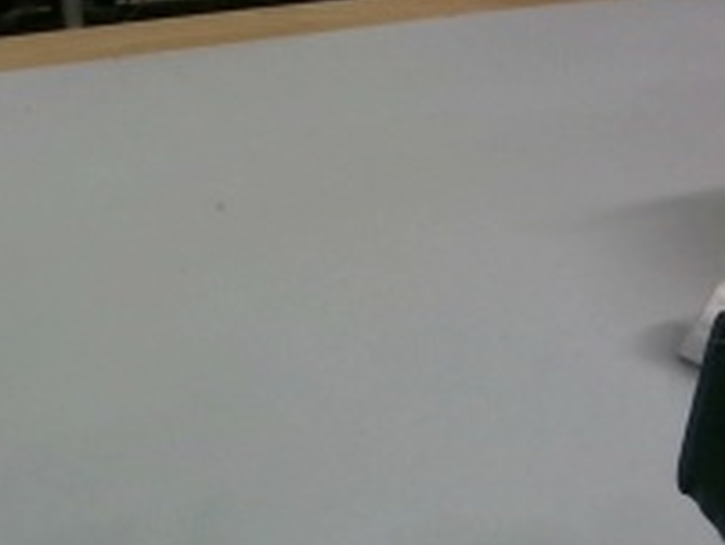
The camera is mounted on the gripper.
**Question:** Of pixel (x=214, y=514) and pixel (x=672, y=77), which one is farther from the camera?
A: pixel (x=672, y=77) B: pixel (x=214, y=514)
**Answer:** A

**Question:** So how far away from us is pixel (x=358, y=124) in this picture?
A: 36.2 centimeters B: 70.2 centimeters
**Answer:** A

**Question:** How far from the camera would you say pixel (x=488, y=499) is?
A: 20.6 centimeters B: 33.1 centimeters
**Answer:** A

